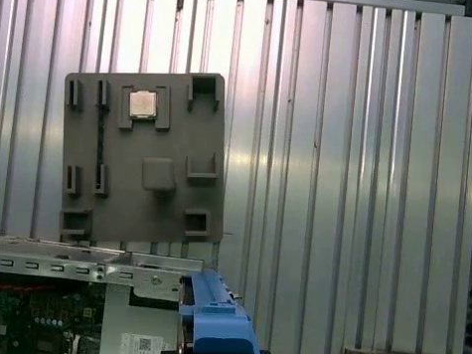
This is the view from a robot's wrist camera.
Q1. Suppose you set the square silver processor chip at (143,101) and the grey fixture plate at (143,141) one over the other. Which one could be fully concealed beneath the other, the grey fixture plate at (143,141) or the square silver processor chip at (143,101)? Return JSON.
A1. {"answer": "the square silver processor chip"}

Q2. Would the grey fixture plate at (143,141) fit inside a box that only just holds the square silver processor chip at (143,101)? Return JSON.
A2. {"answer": "no"}

